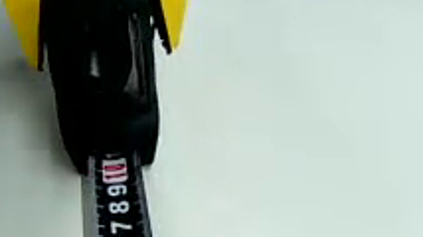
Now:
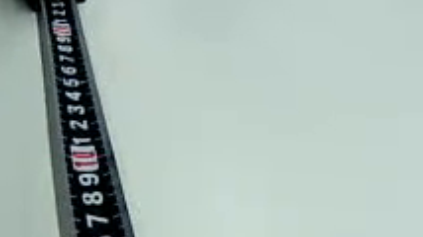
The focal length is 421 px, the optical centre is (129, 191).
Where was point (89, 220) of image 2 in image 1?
moved
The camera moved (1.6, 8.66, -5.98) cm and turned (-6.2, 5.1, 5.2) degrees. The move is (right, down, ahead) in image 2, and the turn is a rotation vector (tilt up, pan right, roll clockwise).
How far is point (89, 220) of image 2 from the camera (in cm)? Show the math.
Match in image 1: it moved, so can't triangulate
Depth by eye ~ 15.9 cm
